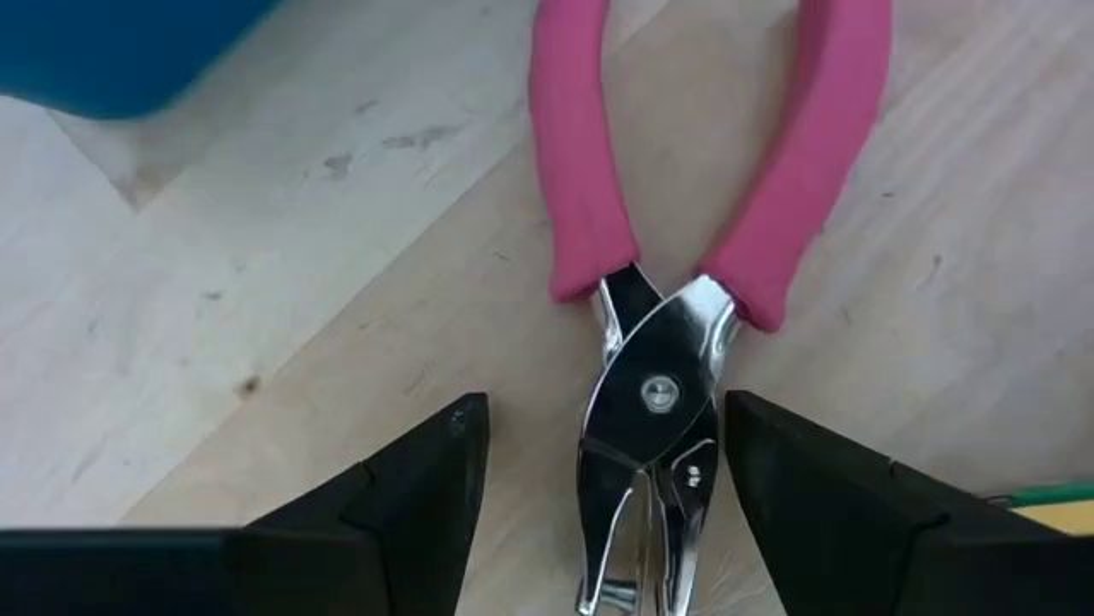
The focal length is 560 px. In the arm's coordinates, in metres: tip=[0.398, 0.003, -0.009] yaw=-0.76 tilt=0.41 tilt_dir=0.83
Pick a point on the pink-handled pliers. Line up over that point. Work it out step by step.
Pink-handled pliers: at (658, 370)
Going straight down, the gripper lands at: (603, 410)
Offset right in the picture ≈ 0.010 m
Offset up in the picture ≈ 0.008 m
Picture right, in the arm's axes = (cos(yaw), sin(yaw)) = (cos(-0.76), sin(-0.76)) = (0.725, -0.689)
Picture up, in the arm's axes = (-sin(yaw), cos(yaw)) = (0.689, 0.725)
Move = offset right × picture right + offset up × picture up = 0.010 × (0.725, -0.689) + 0.008 × (0.689, 0.725) = (0.013, -0.001) m
Goal = tip + move = (0.398, 0.003) + (0.013, -0.001) = (0.411, 0.002) m
Length of the move = √(0.013² + (-0.001)²) = 0.013 m
Lined up to begin with (within 0.02 m)? 0.013 < 0.02, so yes
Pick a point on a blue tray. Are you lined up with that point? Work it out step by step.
Blue tray: at (118, 50)
Going straight down, the gripper lands at: (603, 410)
Offset right in the picture ≈ -0.090 m
Offset up in the picture ≈ 0.067 m
Picture right, in the arm's axes = (cos(yaw), sin(yaw)) = (cos(-0.76), sin(-0.76)) = (0.725, -0.689)
Picture up, in the arm's axes = (-sin(yaw), cos(yaw)) = (0.689, 0.725)
Move = offset right × picture right + offset up × picture up = -0.090 × (0.725, -0.689) + 0.067 × (0.689, 0.725) = (-0.019, 0.111) m
Goal = tip + move = (0.398, 0.003) + (-0.019, 0.111) = (0.379, 0.114) m
Length of the move = √((-0.019)² + 0.111²) = 0.113 m
Lined up (within 0.02 m)? 0.113 ≥ 0.02, so no
